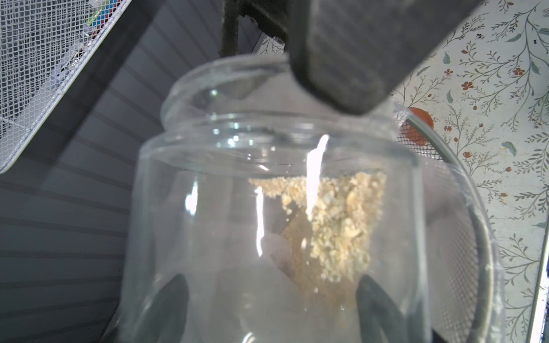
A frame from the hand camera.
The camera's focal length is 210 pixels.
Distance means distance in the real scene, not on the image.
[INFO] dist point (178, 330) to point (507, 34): 710 millimeters
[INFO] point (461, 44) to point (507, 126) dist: 205 millimeters
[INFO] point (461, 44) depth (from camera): 463 millimeters
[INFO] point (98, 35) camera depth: 290 millimeters
